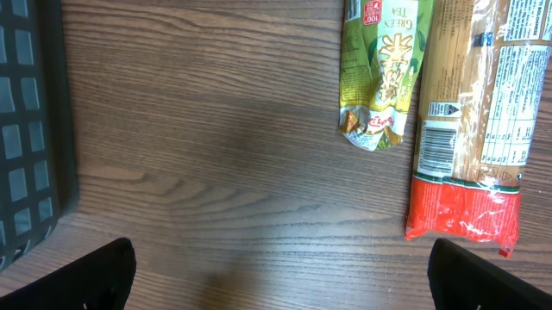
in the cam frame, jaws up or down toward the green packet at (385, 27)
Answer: Up
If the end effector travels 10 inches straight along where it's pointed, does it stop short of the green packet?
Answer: No
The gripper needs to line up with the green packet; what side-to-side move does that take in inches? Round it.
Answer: 3 inches to the right
